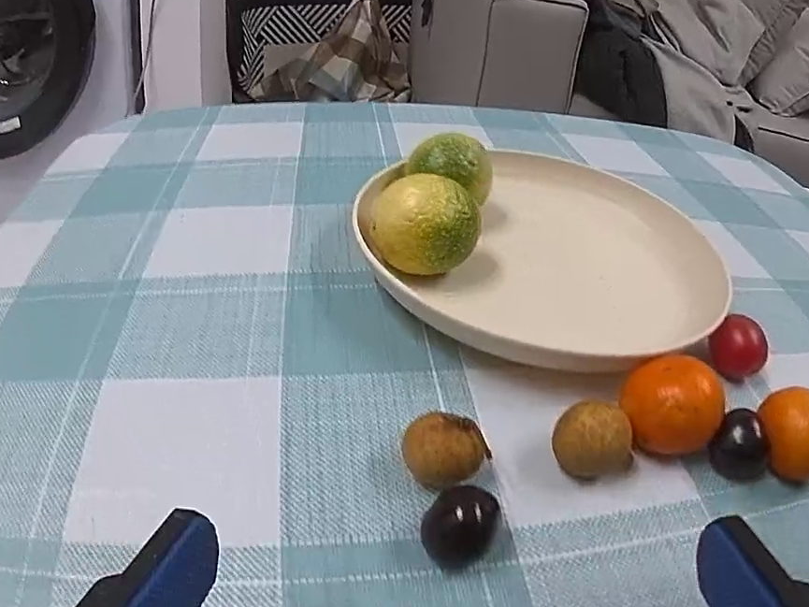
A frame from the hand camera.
If a reach ended at the orange mandarin seen at [673, 404] instead of the brown longan, which way must the arm go to fix it, right or left? -> left
If this image were a map with north pointing down, which of the dark plum or the orange mandarin seen at [673, 404] would lie further north? -> the dark plum
Starting at the middle of the photo, does the path to the orange mandarin seen at [673, 404] head away from or towards the left border? -> away from
Would the horizontal pixel coordinate of the centre be larger than that of the white front-loading washing machine seen at [14, 35]? -> yes
